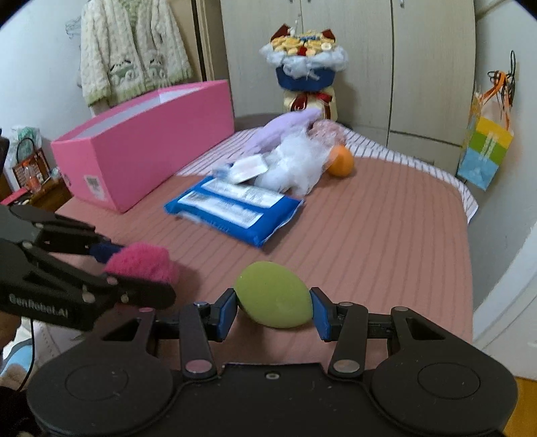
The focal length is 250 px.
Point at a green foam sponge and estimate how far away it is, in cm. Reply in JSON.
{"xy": [274, 296], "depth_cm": 13.4}
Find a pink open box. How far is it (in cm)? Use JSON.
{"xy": [148, 145], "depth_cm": 28.9}
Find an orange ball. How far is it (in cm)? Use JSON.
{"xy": [341, 161], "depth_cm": 28.6}
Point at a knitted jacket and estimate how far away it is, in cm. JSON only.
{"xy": [131, 47], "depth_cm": 73.9}
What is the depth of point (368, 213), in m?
0.251
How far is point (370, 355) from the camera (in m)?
0.133
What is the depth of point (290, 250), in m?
0.219
